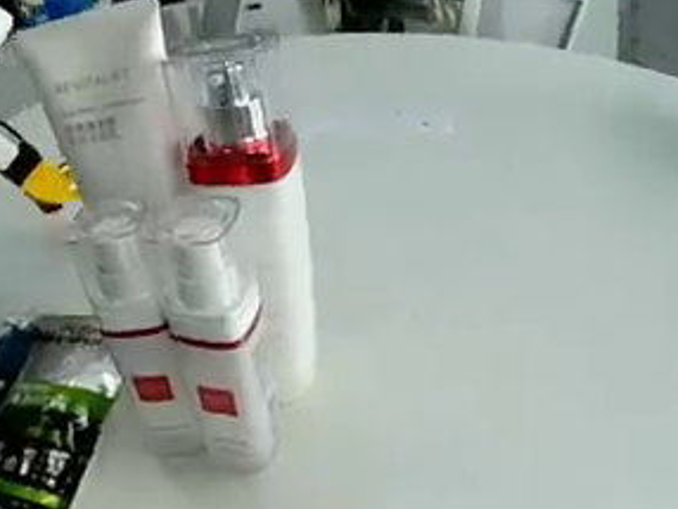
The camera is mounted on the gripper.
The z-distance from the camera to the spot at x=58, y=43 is 15.7 centimetres.
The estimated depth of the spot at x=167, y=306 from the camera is 16.0 centimetres.
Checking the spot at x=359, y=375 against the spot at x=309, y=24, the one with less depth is the spot at x=359, y=375.
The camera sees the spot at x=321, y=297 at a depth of 30.9 centimetres.
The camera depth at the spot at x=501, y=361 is 26.3 centimetres.
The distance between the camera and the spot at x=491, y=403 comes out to 24.0 centimetres.
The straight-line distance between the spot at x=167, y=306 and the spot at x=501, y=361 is 18.5 centimetres.
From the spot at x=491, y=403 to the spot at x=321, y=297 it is 12.3 centimetres.
